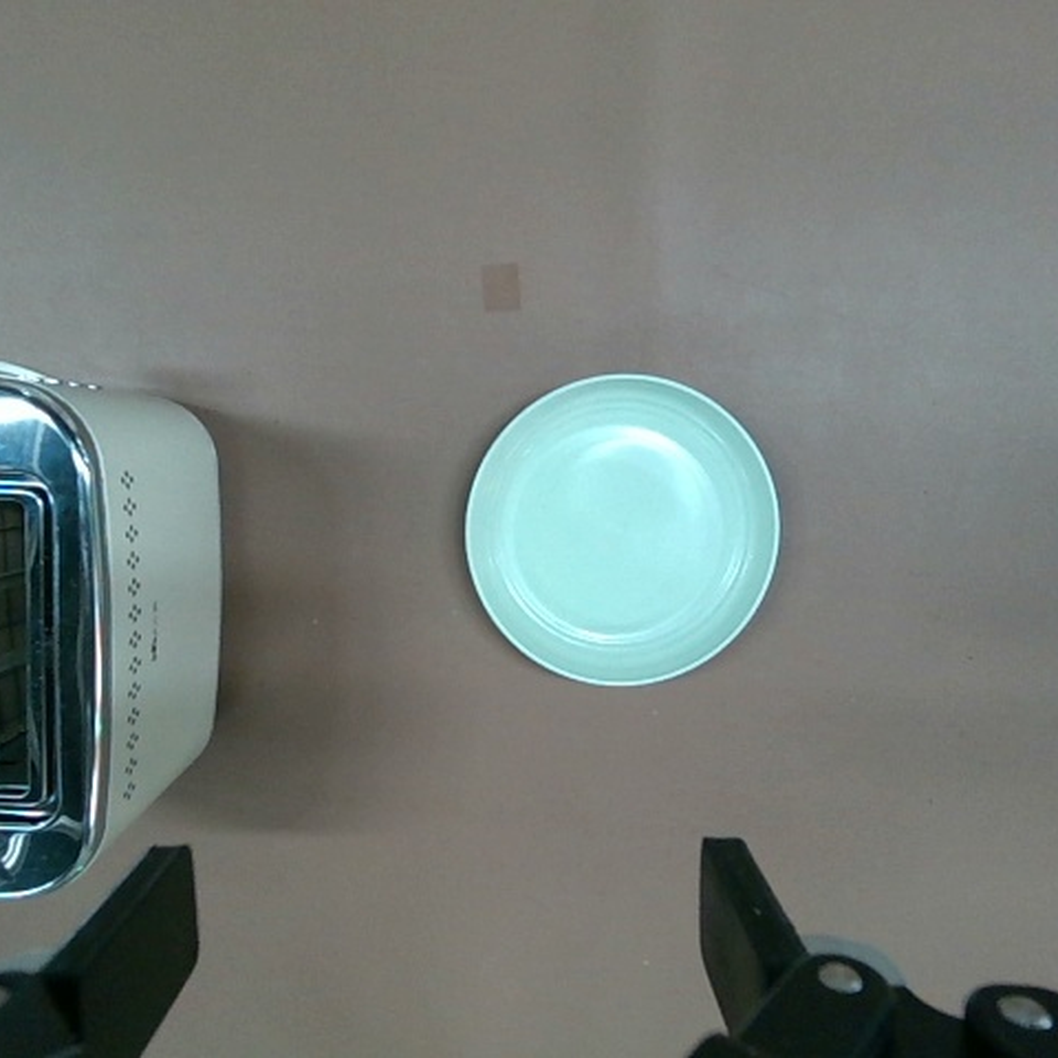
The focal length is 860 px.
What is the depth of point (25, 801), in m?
0.398
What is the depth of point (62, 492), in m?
0.379
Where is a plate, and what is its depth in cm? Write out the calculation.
Pixel: (624, 508)
Edge pixels: (466, 530), (779, 530)
Apparent size = 779 - 466 = 313 px
True size: about 20.0 cm
Depth = focal length * true size / apparent size = 860 * 20.0 / 313 = 55.0 cm
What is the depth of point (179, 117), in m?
0.535
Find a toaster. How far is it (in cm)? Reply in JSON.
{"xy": [56, 505], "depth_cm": 38.0}
